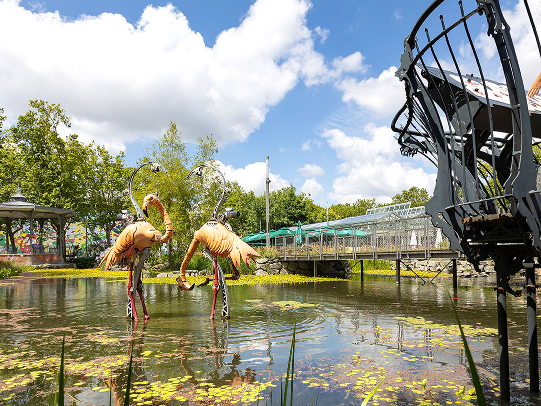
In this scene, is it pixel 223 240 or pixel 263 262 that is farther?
pixel 263 262

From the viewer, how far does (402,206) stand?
30685mm

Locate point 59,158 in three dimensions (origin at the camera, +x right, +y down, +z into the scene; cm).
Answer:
(-1759, -362, 3521)

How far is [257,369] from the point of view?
485 cm

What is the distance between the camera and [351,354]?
5501mm

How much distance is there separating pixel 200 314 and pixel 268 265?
44.9 feet

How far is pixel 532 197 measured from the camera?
9.60ft

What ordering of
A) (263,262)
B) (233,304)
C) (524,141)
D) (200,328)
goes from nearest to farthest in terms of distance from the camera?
(524,141) → (200,328) → (233,304) → (263,262)

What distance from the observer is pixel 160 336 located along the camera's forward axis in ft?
21.7

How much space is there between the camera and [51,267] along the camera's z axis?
28750 millimetres

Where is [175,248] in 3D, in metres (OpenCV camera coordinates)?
(-6.11, 2.93, 26.86)

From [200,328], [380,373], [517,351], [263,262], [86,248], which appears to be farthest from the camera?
[86,248]

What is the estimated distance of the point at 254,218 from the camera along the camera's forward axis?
4789cm

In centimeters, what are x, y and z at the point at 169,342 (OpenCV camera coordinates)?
(-150, 208, 616)

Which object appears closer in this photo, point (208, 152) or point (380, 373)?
point (380, 373)

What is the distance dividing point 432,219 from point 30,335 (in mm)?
6324

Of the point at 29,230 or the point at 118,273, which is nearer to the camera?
the point at 118,273

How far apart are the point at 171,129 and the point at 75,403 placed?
23627mm

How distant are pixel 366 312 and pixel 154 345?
5073mm

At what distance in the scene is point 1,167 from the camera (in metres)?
34.3

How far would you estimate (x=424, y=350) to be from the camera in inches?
227

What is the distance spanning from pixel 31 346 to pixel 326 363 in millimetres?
4194

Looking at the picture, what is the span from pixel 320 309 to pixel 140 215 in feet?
15.1
